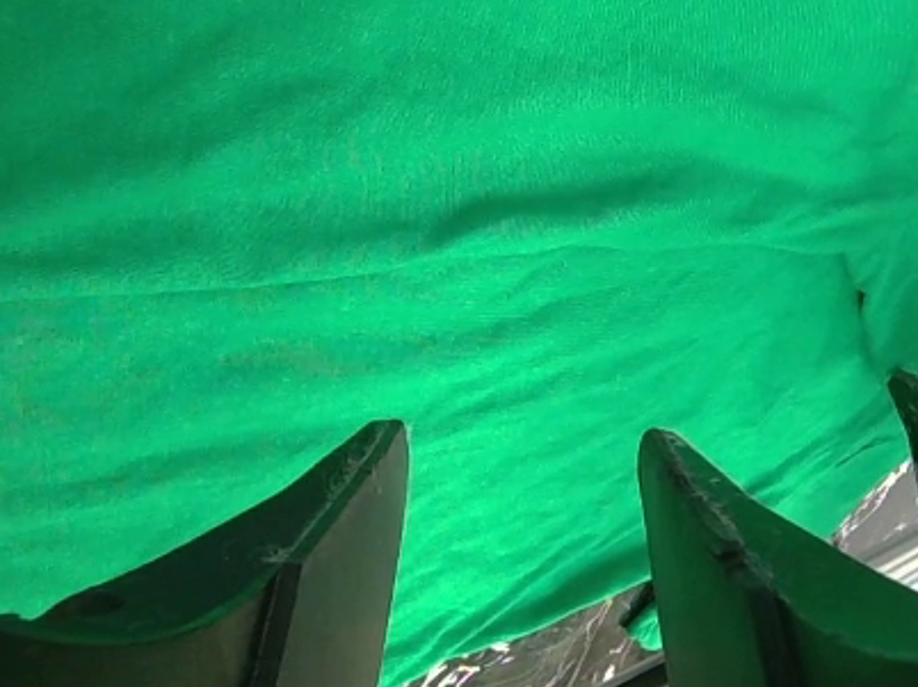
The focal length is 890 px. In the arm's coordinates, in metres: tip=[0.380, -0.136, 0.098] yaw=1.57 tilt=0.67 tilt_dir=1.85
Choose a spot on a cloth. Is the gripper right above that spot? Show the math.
Cloth: at (485, 110)
Where the gripper would land: (308, 228)
Error right in the picture: about 0.048 m
Error up in the picture: about 0.015 m
Picture right, in the arm's axes = (cos(yaw), sin(yaw)) = (cos(1.57), sin(1.57)) = (0.001, 1.000)
Picture up, in the arm's axes = (-sin(yaw), cos(yaw)) = (-1.000, 0.001)
Move = error right * picture right + error up * picture up = 0.048 * (0.001, 1.000) + 0.015 * (-1.000, 0.001) = (-0.015, 0.048) m
Goal = tip + move = (0.380, -0.136) + (-0.015, 0.048) = (0.365, -0.088) m
Length of the move = sqrt((-0.015)^2 + 0.048^2) = 0.050 m
Lined up (within 0.02 m)? 0.050 >= 0.02, so no
